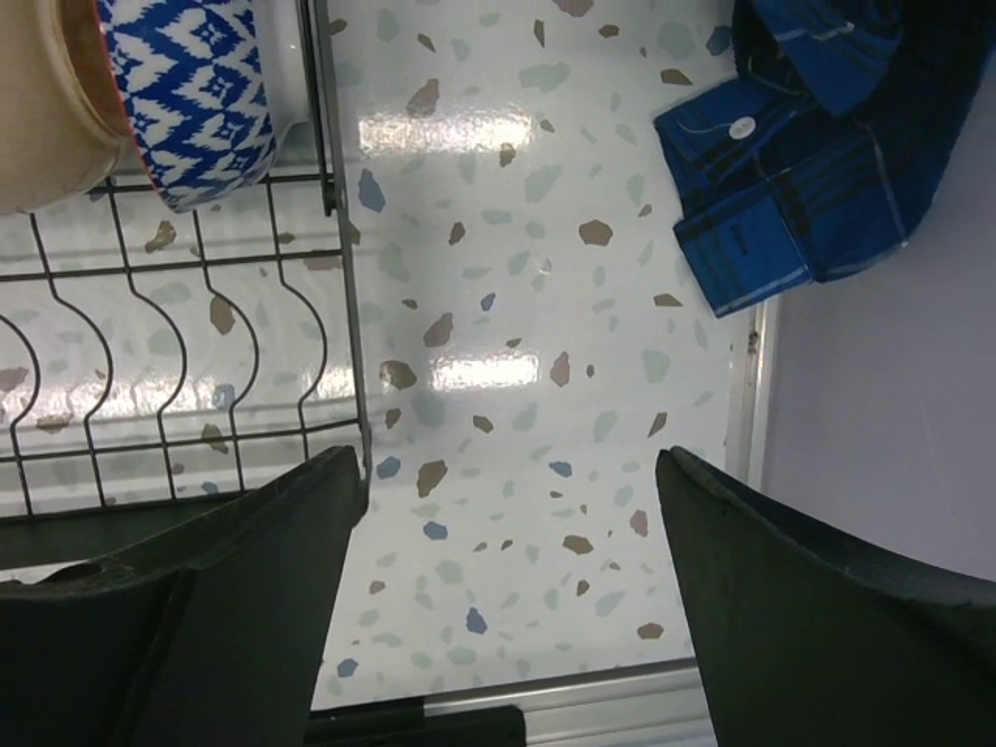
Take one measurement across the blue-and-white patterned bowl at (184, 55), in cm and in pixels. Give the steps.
Real span ≈ 4.5 cm
Edges: (126, 109), (261, 75)
Apparent span = √((261 - 126)² + (109 - 75)²) = 139 px
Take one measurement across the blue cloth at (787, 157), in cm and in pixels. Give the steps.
Real span ≈ 12.8 cm
Edges: (666, 157), (948, 157)
Apparent span = 948 - 666 = 282 px
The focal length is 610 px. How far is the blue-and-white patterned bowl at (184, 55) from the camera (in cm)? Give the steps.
Distance = focal length × real span / apparent span = 610 × 4.5 / 139 = 19.7 cm
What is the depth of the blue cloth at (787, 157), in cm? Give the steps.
Distance = focal length × real span / apparent span = 610 × 12.8 / 282 = 27.7 cm
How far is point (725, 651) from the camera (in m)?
0.103
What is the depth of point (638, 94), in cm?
32.1
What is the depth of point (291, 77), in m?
0.224
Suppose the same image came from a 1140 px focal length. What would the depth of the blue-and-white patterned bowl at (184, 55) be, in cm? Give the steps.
Distance = focal length × real span / apparent span = 1140 × 4.5 / 139 = 36.9 cm
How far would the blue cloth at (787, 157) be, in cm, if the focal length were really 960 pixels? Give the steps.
Distance = focal length × real span / apparent span = 960 × 12.8 / 282 = 43.6 cm
